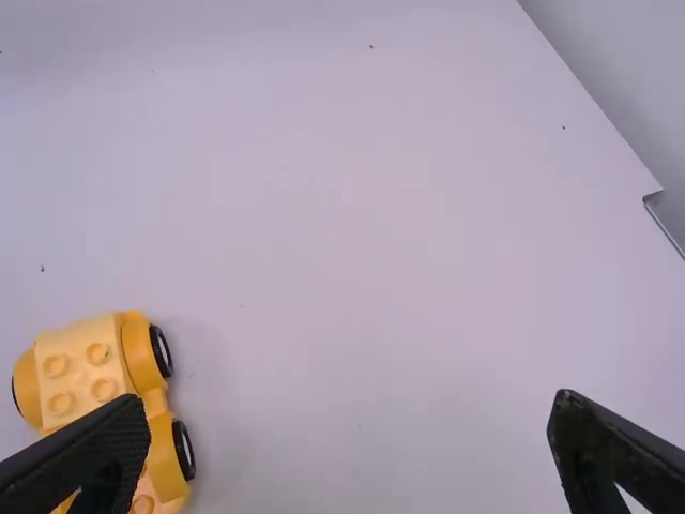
Question: what's the forward distance to the paler yellow block from the fingertips along the gripper's pointing direction
Answer: Depth-wise, along the approach, the paler yellow block lies in front of the fingers by 7 centimeters.

Question: For alignment with the paler yellow block, is a rightward move of the end effector required?
Answer: No

